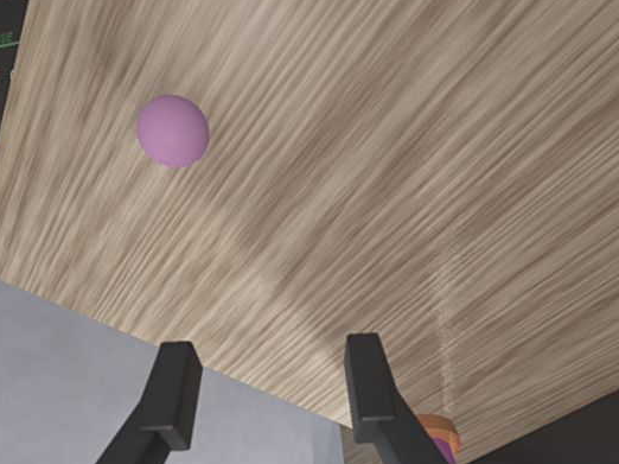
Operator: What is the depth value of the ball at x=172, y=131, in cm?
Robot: Looks like 19.5 cm.
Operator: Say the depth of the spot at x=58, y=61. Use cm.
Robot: I'd estimate 20.9 cm.
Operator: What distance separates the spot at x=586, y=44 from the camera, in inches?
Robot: Maybe 8.7 in.
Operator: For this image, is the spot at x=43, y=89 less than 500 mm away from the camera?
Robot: yes
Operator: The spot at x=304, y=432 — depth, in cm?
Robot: 77.8 cm.
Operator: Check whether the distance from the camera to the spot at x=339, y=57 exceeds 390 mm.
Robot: no
